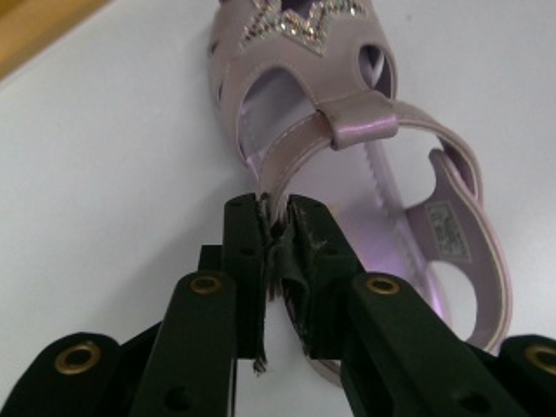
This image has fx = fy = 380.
Query: i need the depth for the sandal at (358, 122)
Round it. Tell me briefly.
Result: 9 cm or so.
Query: Give the depth of the spot at pixel (28, 263) relative to the camera. Round it. Tell me briefly.
Result: Somewhere near 16 cm.
Query: From the camera, how far is the spot at pixel (26, 299)? Round it. Tell me briefly.
Result: Estimated at 15 cm.
Query: Determine whether the spot at pixel (311, 325) is positioned at a distance of less than 20 cm from the camera. Answer yes or no.
Result: yes
